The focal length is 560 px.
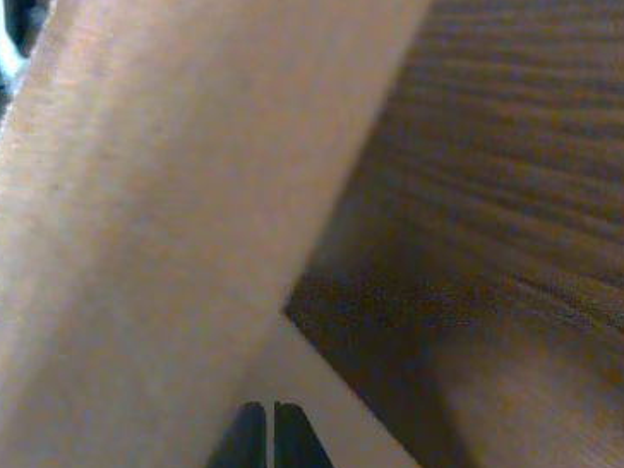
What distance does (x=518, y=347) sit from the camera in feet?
0.39

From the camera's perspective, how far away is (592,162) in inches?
3.80

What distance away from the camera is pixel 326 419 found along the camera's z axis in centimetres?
21.4

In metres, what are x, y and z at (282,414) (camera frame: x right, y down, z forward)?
(-0.005, 0.028, 0.086)

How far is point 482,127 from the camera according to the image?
119 millimetres

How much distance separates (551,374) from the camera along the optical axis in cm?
11.1

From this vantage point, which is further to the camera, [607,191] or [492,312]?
[492,312]

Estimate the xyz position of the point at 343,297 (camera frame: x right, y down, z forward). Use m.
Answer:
(0.010, 0.021, 0.188)

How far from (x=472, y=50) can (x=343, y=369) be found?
0.386 ft

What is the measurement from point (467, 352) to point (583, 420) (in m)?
0.03

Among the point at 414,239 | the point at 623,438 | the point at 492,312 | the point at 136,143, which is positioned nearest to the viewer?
the point at 136,143

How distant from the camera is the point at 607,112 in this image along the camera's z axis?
93mm

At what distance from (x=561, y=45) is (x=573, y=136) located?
1.6 cm

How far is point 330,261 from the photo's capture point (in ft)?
0.64

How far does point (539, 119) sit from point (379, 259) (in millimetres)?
69

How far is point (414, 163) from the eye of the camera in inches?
5.61

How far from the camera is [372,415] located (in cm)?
18.1

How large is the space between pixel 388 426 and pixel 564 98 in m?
0.11

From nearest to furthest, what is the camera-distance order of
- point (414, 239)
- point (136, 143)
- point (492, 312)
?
point (136, 143) < point (492, 312) < point (414, 239)

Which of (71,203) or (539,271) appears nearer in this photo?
(71,203)

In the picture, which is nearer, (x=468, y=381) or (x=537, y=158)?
(x=537, y=158)

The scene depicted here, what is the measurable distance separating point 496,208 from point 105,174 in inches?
3.13

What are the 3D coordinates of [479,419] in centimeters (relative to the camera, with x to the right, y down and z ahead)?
(3.8, 4.3, 13.3)
